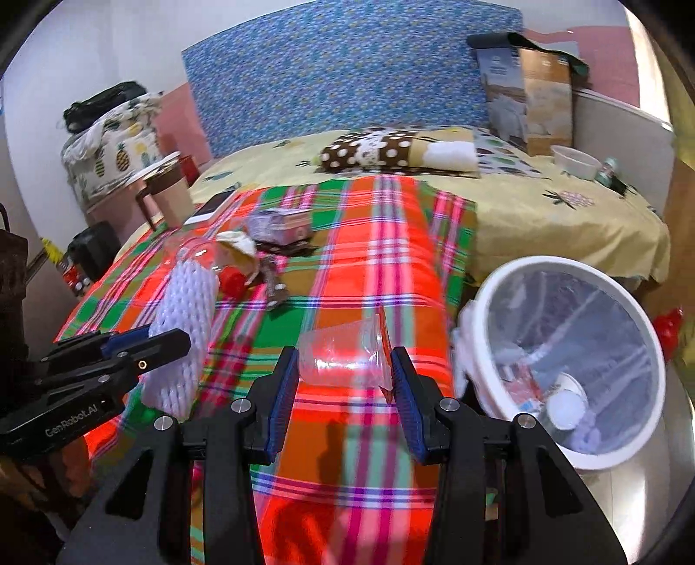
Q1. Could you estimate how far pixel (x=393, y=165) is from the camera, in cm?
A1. Estimated at 70.8 centimeters.

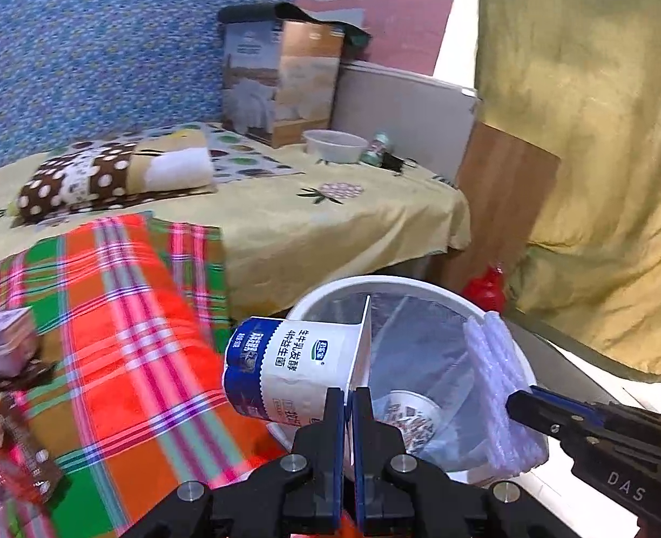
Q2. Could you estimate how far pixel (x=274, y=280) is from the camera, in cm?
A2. Estimated at 65.0 centimeters.

